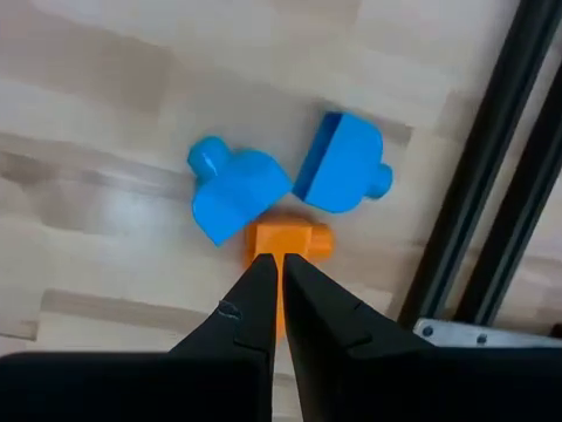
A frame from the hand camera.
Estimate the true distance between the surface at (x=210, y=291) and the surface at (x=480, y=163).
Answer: My estimate is 22.3 cm.
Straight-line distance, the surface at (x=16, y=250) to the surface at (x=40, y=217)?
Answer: Roughly 2.9 cm in a straight line.
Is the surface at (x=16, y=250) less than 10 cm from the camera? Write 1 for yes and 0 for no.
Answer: 0
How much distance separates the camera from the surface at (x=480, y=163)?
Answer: Approximately 29.3 cm.
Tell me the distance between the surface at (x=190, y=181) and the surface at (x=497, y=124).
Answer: It comes to 22.5 cm.
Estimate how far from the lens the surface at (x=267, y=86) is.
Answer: It's roughly 25.5 cm from the lens.
